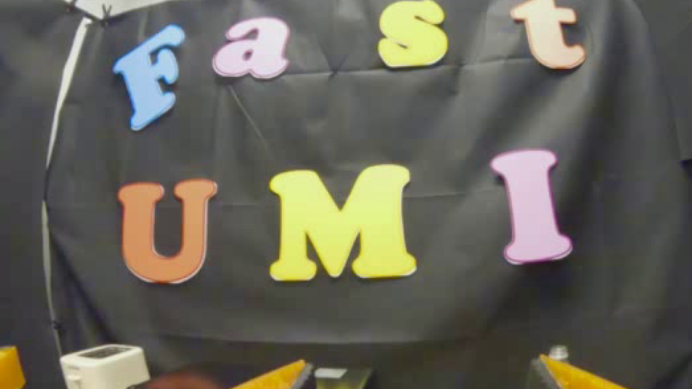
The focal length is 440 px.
Q: Give me the range from the camera to point (x=450, y=41). Roughly is fine.
A: approx. 110 centimetres
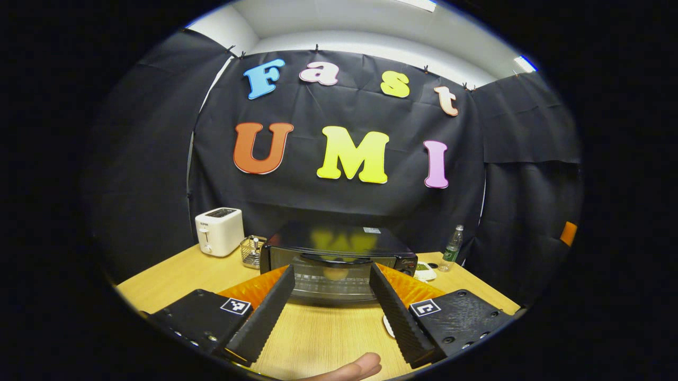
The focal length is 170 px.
Q: Give me the range from the camera to point (x=380, y=126). Roughly is fine.
A: approx. 77 centimetres
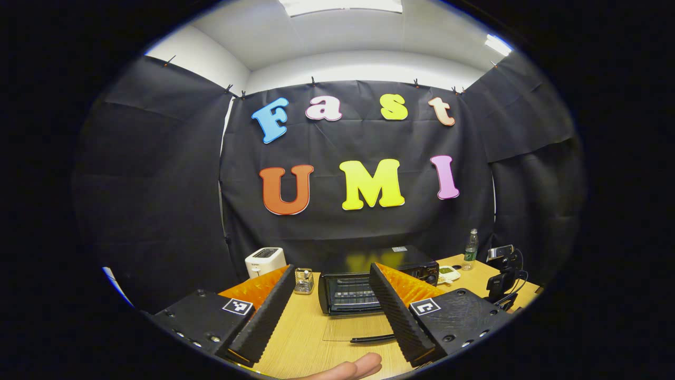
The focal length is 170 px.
Q: Give me the range from the camera to point (x=292, y=122). Roughly is fine.
A: approx. 90 centimetres
